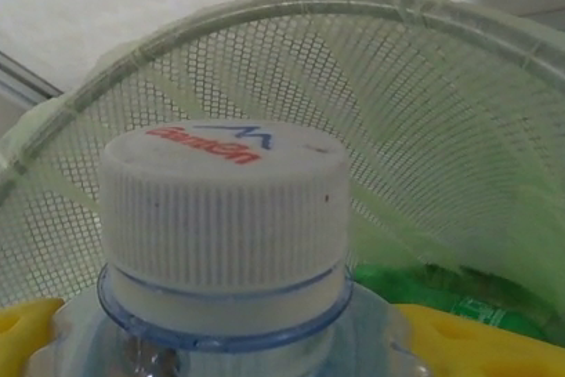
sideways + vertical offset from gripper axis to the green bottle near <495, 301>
Right by 15.7 cm, down by 15.7 cm.
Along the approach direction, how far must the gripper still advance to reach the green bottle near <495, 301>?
17.6 cm.
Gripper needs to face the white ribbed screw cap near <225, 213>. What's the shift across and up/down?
Left by 0.0 cm, up by 3.0 cm.
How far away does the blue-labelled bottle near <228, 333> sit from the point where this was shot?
7.8 cm.
